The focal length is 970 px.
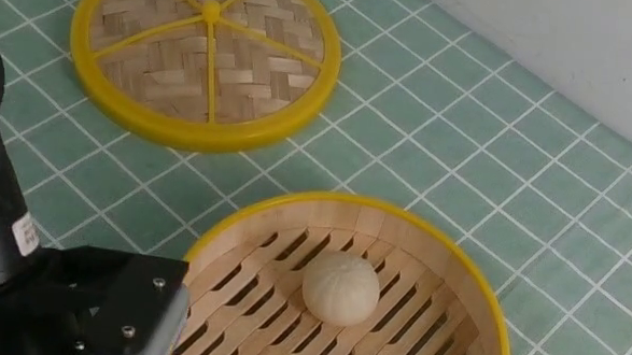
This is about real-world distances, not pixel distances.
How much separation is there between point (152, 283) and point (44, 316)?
4.8 centimetres

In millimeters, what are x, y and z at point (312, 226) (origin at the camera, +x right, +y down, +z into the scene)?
(-2, 35, 694)

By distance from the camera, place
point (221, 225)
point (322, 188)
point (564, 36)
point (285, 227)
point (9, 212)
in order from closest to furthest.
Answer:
point (9, 212) → point (221, 225) → point (285, 227) → point (322, 188) → point (564, 36)

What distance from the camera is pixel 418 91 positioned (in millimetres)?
845

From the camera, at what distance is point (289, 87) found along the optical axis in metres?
0.799

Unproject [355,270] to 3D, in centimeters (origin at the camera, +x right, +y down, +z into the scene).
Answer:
(2.6, 6.2, 64.2)

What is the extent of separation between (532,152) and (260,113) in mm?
231

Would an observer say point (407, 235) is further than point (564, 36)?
No

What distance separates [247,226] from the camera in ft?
2.188

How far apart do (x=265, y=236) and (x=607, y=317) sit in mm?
262

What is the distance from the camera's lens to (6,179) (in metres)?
0.416

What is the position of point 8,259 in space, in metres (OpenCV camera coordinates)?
(-0.129, 0.034, 0.410)

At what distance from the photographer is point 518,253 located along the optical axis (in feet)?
2.453

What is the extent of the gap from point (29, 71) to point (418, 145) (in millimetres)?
322

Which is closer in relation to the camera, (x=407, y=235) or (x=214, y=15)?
(x=407, y=235)

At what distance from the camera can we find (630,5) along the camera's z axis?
0.777 metres

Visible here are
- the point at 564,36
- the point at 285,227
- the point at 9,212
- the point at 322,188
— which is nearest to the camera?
the point at 9,212

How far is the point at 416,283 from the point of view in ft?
2.245

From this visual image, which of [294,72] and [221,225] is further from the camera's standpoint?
[294,72]

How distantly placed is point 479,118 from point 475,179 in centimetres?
6.7

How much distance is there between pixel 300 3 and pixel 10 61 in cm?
25.1

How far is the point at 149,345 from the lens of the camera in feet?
1.353

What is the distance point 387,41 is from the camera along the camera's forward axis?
0.880m
